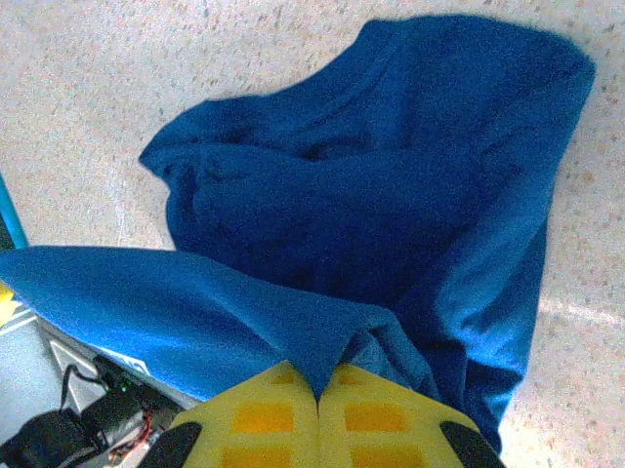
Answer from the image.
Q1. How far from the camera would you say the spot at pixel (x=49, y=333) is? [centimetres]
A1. 69.1

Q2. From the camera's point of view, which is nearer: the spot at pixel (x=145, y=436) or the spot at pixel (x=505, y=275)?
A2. spot at pixel (x=505, y=275)

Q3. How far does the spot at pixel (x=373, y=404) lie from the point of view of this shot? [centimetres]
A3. 7.1

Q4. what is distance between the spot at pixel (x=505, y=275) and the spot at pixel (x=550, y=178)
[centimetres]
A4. 4.5

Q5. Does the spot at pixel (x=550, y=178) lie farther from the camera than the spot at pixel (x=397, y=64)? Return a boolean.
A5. false

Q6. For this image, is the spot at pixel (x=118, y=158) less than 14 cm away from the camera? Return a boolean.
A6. false

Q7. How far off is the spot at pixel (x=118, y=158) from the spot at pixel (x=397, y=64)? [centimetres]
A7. 27.3

